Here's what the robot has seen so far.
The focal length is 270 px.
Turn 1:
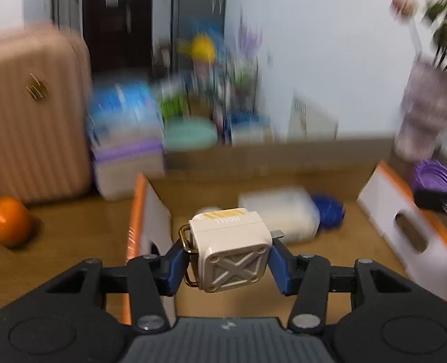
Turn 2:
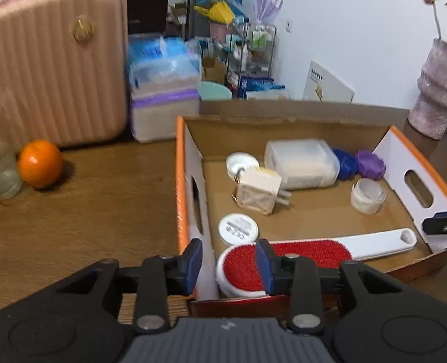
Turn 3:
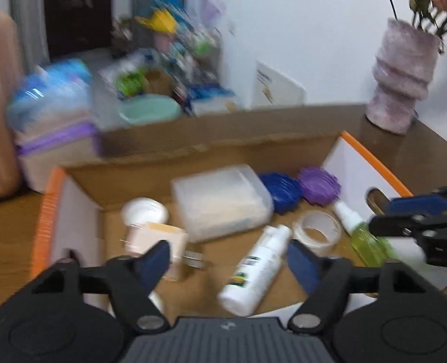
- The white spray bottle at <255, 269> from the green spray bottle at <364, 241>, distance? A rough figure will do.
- about 12 centimeters
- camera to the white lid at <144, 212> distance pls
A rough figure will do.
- about 26 centimeters
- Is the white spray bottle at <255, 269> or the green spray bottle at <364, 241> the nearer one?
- the white spray bottle
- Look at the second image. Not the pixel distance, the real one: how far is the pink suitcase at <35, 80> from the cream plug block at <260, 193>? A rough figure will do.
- about 32 centimeters
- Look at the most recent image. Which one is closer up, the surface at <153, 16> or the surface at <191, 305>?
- the surface at <191, 305>
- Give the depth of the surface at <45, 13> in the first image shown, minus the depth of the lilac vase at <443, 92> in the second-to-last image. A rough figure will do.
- 153 centimeters
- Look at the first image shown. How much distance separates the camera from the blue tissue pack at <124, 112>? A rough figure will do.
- about 33 centimeters
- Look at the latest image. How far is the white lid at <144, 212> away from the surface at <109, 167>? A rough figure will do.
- about 6 centimeters
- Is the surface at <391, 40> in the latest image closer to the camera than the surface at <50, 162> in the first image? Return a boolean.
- false
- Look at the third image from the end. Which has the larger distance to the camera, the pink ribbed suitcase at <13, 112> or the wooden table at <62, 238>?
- the wooden table
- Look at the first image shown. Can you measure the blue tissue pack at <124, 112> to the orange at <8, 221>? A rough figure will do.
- about 21 centimeters
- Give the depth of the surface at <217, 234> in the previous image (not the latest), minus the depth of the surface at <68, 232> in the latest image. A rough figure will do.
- 9 centimeters
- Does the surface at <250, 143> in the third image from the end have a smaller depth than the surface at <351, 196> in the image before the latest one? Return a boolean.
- false
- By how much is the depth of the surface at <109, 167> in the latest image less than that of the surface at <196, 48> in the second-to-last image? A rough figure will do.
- 213 centimeters
